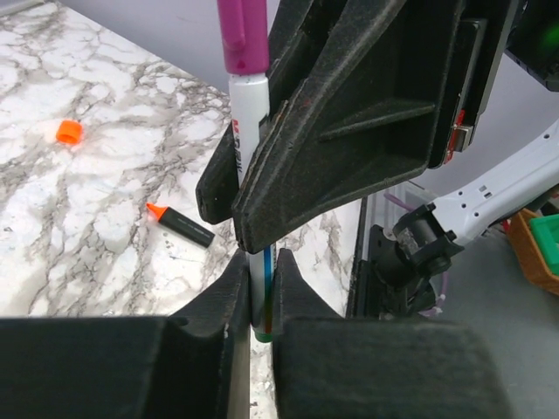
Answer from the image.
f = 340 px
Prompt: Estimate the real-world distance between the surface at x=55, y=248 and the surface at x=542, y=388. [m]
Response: 0.746 m

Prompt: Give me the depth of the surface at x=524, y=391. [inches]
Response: 21.1 in

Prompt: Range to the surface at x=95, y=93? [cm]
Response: 55.3 cm

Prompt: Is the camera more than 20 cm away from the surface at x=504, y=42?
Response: No

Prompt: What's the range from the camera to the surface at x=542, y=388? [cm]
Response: 55.6 cm

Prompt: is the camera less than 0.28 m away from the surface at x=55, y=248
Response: No

